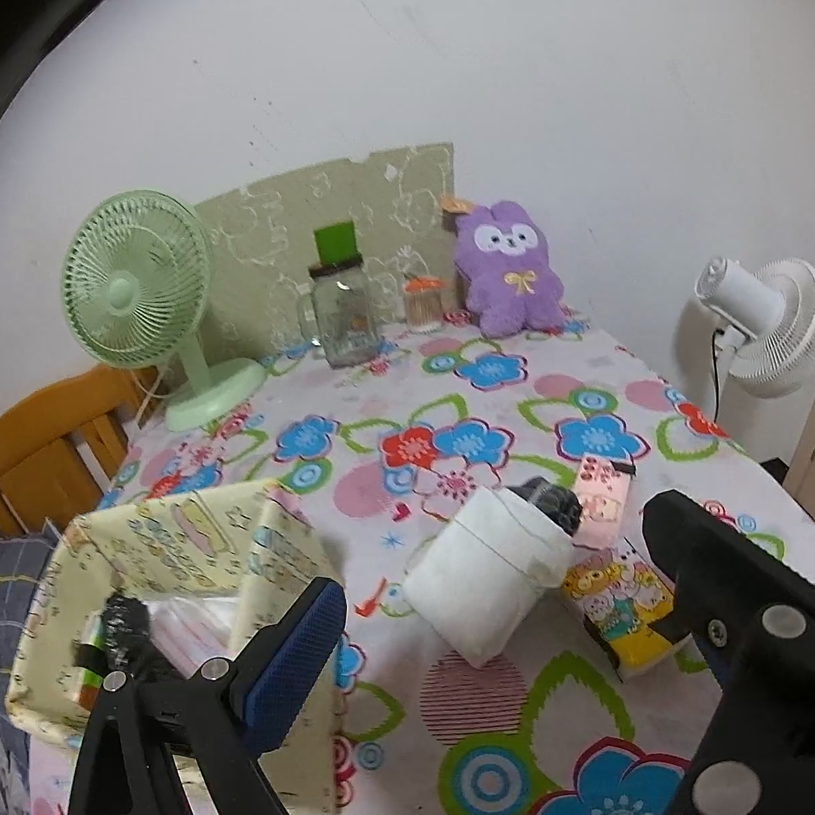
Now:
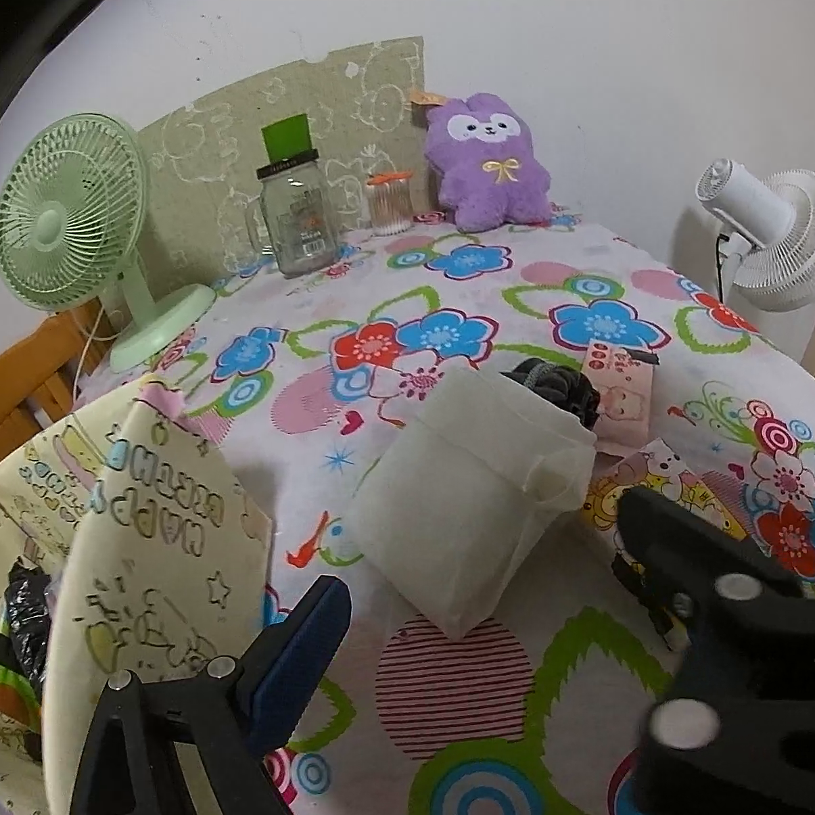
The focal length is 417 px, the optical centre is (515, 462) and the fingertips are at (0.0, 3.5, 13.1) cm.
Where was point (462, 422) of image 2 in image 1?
[485, 526]
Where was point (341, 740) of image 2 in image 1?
[393, 733]
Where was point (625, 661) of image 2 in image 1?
[590, 687]
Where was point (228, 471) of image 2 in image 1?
[319, 546]
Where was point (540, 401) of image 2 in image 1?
[538, 514]
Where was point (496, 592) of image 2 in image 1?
[505, 637]
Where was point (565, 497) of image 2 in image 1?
[551, 579]
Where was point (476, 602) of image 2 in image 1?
[491, 644]
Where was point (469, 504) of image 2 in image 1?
[488, 580]
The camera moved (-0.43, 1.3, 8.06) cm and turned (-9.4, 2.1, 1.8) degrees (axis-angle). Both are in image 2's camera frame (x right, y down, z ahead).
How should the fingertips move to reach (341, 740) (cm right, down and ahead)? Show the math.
In image 1: (393, 733)
Lens distortion: large, but it mostly cancels out here
Without the rotation = (393, 733) rotated by (9.4, -2.1, -1.8) degrees = (394, 650)
Shift in y = 650 − 740 = -90 px
Pixels from centre = 650 − 462 = 188 px
Depth = (focal length × move down − pixels from centre × move ahead) / shift = (417 × 1.3 − 188 × 8.06) / (-90) = (542.1 − 1515.28) / (-90) = -973.18 / (-90) = 10.8 cm
Right of the camera ≈ -5.8 cm
Down from the camera ≈ 9.4 cm
From the fingertips = (right, down, depth) − fingertips = (-5.8, 9.4, 10.8) − (0.0, 3.5, 13.1) = (-5.8, 5.9, -2.3) cm
Between the fingers? no
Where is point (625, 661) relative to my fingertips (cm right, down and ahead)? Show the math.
In image 1: (590, 687)
Lens distortion: too large to triangulate
Depth by eye ≈ 13.3 cm
Right of the camera ≈ 3.9 cm
Down from the camera ≈ 7.1 cm
From the fingertips = (right, down, depth) − fingertips = (3.9, 7.1, 13.3) − (0.0, 3.5, 13.1) = (3.9, 3.6, 0.2) cm
Between the fingers? no
